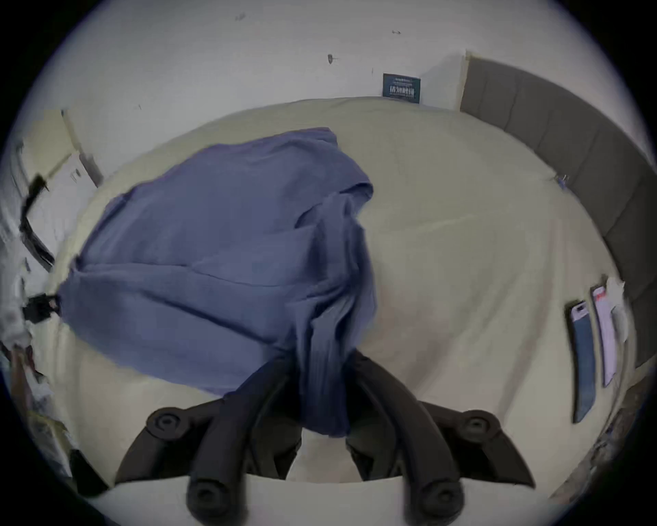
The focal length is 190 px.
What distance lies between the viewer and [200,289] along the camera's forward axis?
0.468ft

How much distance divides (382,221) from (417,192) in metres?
0.065

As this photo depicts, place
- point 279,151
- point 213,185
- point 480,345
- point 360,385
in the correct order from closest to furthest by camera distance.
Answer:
1. point 360,385
2. point 480,345
3. point 213,185
4. point 279,151

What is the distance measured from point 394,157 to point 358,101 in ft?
1.746

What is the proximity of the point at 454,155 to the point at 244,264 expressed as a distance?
33.7 cm

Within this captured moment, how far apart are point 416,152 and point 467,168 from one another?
83mm

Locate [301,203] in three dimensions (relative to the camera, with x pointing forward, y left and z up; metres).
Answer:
(0.184, 0.026, 0.059)

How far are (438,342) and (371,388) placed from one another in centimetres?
7.9

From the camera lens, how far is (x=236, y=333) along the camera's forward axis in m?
0.128

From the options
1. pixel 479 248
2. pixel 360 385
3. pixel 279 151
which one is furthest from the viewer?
pixel 279 151

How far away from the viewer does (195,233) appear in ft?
0.563

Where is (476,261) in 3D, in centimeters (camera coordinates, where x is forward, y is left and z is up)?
(14.0, -13.0, 0.2)

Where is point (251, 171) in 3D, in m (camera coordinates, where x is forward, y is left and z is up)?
(0.209, 0.094, 0.112)

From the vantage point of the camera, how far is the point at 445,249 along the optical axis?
0.495 feet

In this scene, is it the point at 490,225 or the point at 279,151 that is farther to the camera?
the point at 279,151

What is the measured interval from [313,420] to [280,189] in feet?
0.654

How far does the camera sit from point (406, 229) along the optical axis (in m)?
0.168

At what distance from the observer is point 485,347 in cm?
10.2

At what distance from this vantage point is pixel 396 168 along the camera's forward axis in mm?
225

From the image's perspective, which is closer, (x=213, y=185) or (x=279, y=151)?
(x=213, y=185)

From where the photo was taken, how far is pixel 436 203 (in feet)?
0.598

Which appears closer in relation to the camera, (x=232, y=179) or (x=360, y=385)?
(x=360, y=385)

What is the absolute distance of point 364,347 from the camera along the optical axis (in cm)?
12.0
